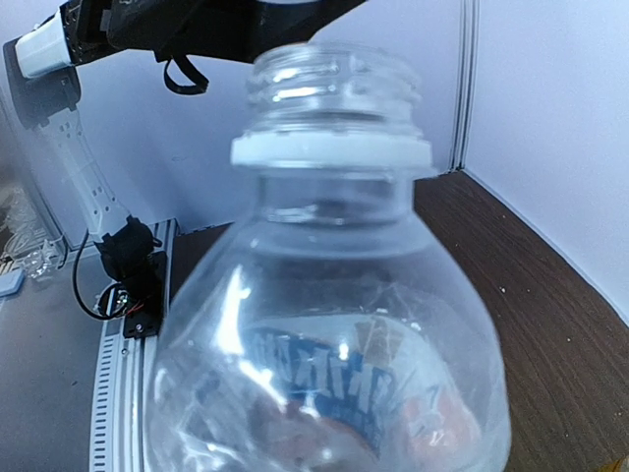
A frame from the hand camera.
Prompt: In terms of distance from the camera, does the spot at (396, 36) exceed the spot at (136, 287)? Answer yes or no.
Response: yes

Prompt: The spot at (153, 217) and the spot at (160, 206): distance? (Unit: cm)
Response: 3.3 centimeters

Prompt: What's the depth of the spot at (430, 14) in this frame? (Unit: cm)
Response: 58.6 centimeters

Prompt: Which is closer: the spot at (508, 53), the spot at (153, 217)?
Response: the spot at (508, 53)

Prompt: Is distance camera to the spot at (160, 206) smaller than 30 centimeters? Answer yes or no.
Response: no

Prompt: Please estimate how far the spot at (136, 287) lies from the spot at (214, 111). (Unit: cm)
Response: 35.6 centimeters

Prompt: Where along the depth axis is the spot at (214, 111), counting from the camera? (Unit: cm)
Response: 59.5 centimeters

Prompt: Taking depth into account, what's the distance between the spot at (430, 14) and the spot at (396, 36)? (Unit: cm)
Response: 10.3 centimeters

